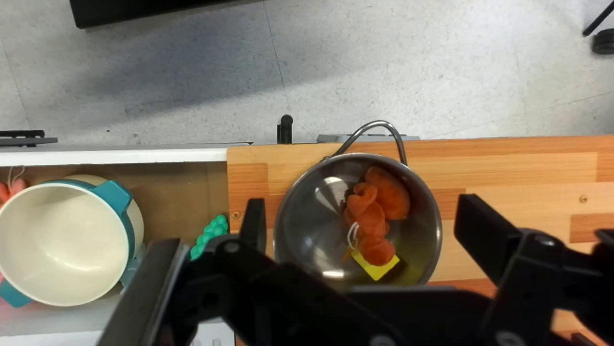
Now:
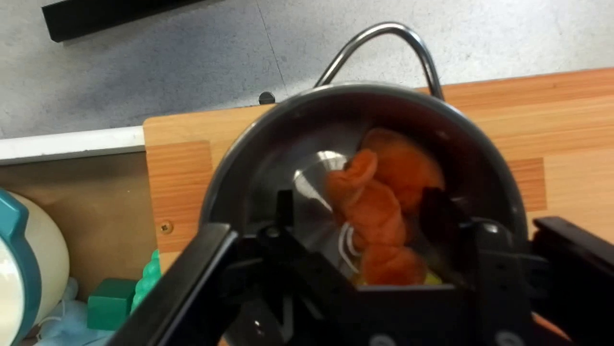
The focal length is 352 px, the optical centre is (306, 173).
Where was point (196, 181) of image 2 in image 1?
[257, 187]
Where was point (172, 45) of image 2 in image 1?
[186, 41]
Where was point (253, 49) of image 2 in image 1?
[259, 52]
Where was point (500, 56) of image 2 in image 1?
[467, 79]
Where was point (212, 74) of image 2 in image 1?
[220, 71]
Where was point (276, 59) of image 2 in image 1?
[278, 63]
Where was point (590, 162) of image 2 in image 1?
[492, 193]
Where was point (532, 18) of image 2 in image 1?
[496, 49]
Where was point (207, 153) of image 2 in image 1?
[265, 170]
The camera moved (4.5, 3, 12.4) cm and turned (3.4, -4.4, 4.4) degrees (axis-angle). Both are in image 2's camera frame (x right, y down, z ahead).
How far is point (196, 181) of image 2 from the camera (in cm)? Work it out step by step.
In image 1: (257, 187)
Lens distortion: small
Without the rotation = (257, 187) rotated by (-3.4, 4.4, -4.4) degrees = (286, 210)
Shift in x = 286 - 196 = 90 px
Pixels from centre = 286 - 306 = -20 px
Depth = (focal length * move right - pixels from centre * move ahead) / shift = (352 * 4.5 - (-20) * 12.4) / 90 = (1584 - (-248)) / 90 = 1832 / 90 = 20.4 cm
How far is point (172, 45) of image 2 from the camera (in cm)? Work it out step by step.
In image 1: (186, 41)
Lens distortion: small
Without the rotation = (186, 41) rotated by (-3.4, 4.4, -4.4) degrees = (209, 75)
Shift in x = 209 - 172 = 37 px
Pixels from centre = 209 - 306 = -97 px
Depth = (focal length * move right - pixels from centre * move ahead) / shift = (352 * 4.5 - (-97) * 12.4) / 37 = (1584 - (-1202.8)) / 37 = 2786.8 / 37 = 75.3 cm
